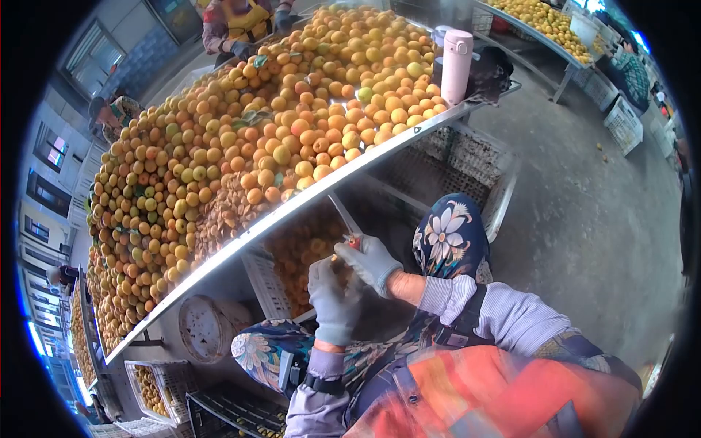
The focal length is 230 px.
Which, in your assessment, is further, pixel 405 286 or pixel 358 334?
pixel 358 334

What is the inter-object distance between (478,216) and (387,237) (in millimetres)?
475

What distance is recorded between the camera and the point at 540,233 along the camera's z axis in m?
0.730

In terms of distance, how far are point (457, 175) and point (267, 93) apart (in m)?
0.783

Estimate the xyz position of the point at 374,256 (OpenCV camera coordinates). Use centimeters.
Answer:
(2.6, 4.5, 33.7)

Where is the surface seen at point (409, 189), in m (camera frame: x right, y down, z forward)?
(0.212, -0.145, 0.873)

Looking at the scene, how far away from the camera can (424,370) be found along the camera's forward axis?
238mm

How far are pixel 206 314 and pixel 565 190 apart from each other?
172.9 centimetres

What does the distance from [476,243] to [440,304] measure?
135 millimetres

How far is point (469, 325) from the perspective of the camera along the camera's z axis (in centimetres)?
26.9

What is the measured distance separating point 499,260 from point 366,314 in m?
0.569

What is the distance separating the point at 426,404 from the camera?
7.76 inches

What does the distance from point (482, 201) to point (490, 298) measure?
0.660m

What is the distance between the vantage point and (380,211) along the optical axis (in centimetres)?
80.4

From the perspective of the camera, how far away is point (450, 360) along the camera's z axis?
23.9 centimetres

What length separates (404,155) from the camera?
2.955 feet

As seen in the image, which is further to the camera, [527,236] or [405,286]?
[527,236]

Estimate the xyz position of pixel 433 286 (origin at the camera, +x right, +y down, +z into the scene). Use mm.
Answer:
(109, 86, 299)

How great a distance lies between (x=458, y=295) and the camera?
280 millimetres

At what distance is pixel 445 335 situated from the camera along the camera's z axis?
291 millimetres
